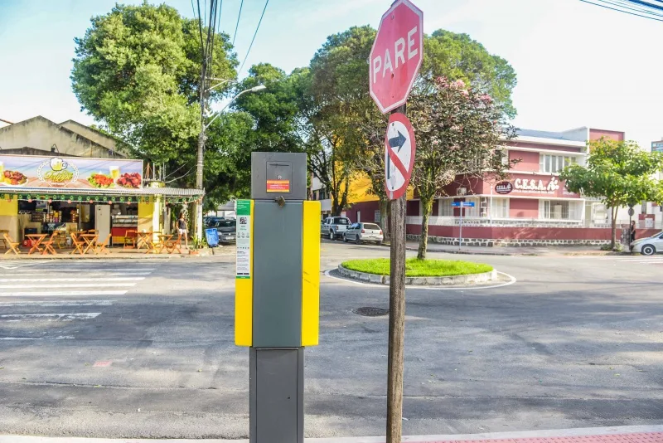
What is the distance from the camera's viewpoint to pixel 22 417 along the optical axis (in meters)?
4.55

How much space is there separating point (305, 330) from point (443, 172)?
43.0 feet

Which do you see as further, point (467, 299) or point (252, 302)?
point (467, 299)

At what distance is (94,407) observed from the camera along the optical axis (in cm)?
486

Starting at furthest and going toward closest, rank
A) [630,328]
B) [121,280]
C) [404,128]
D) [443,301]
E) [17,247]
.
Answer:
[17,247]
[121,280]
[443,301]
[630,328]
[404,128]

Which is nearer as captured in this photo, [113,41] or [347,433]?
[347,433]

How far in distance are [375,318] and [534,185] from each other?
92.9 ft

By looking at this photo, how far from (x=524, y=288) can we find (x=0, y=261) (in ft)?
58.6

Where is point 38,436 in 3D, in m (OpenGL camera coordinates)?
(-2.40, -1.76, -4.10)

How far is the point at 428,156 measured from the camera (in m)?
15.2

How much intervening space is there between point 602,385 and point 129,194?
20402mm

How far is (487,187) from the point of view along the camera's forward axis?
107 feet

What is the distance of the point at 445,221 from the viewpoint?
34.4 m

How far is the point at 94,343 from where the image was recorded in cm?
732

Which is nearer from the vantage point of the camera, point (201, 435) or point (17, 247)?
point (201, 435)

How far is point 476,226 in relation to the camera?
1261 inches

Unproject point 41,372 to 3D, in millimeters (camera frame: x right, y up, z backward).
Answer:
(-3447, -1790, -5969)

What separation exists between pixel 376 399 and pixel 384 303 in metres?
5.41

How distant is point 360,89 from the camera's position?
2870cm

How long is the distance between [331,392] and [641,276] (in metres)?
14.8

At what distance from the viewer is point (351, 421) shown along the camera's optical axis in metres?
4.62

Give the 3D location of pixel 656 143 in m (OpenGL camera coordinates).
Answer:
(44.58, 10.73, -68.75)

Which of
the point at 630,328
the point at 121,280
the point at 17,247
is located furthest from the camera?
the point at 17,247
